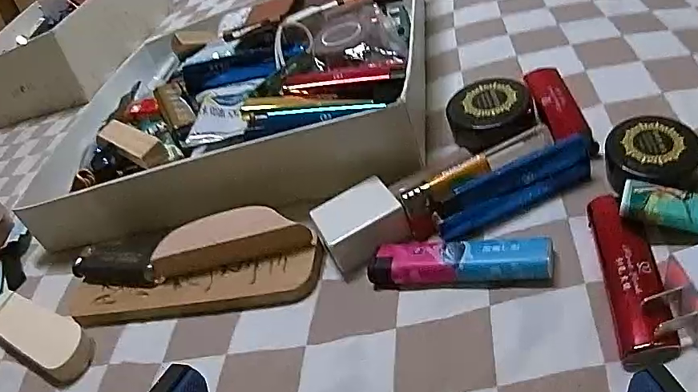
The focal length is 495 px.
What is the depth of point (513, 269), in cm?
19.5
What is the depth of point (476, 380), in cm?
17.2
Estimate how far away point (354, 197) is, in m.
0.24
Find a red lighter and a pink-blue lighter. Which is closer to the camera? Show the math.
Red lighter: pixel (628, 290), depth ≈ 17.3 cm
Pink-blue lighter: pixel (464, 262), depth ≈ 20.2 cm
Comparison: 17.3 < 20.2
Answer: red lighter
